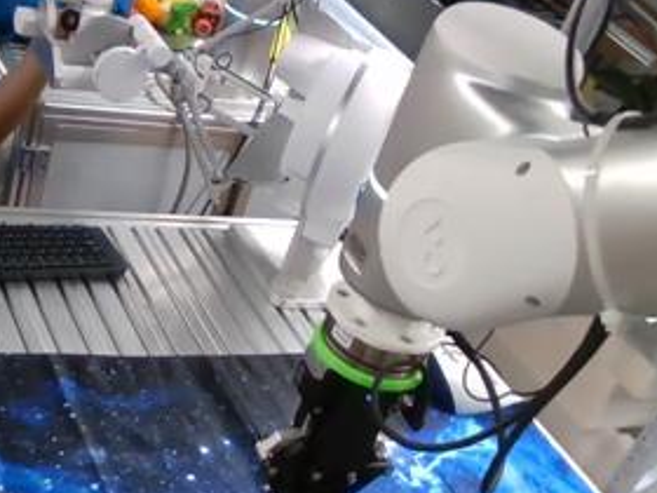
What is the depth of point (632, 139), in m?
0.48
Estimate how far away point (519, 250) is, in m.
0.51
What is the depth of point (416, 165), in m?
0.55
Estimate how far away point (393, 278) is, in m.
0.58
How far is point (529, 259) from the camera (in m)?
0.51
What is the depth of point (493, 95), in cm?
61.7
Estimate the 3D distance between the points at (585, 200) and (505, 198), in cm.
4.1
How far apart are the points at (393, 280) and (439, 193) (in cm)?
5.9
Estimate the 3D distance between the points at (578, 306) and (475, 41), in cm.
20.4
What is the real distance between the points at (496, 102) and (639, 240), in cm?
18.1
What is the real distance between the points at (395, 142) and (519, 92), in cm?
10.7
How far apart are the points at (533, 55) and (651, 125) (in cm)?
15.6
